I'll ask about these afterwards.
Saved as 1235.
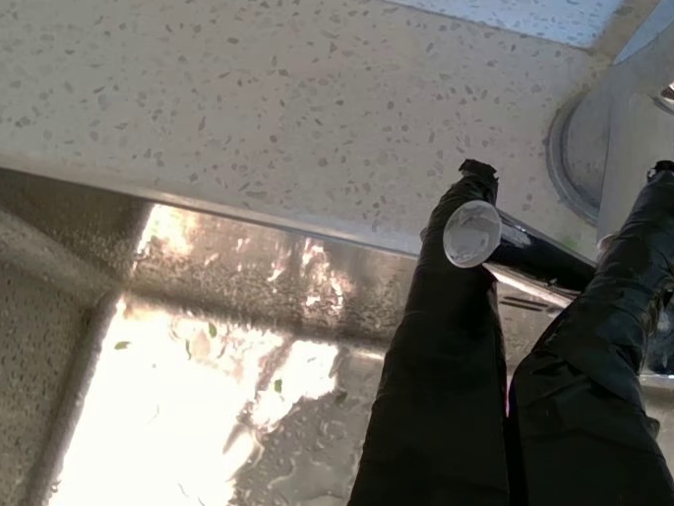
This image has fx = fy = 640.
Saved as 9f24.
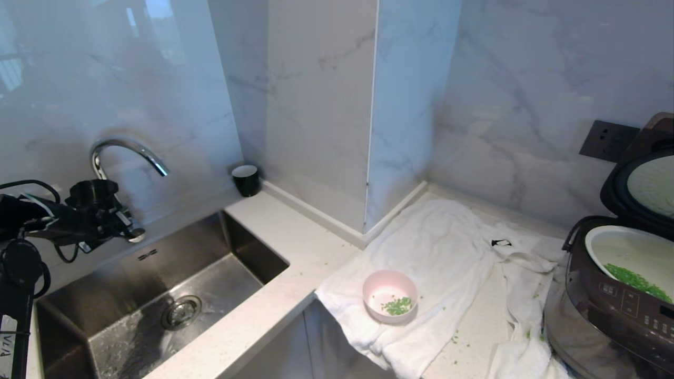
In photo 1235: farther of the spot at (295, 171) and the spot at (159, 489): The spot at (159, 489).
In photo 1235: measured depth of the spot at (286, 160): 22 cm.
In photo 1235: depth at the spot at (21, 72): 23 cm.
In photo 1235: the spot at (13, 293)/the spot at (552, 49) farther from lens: The spot at (13, 293).
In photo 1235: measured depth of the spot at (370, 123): 22 cm.
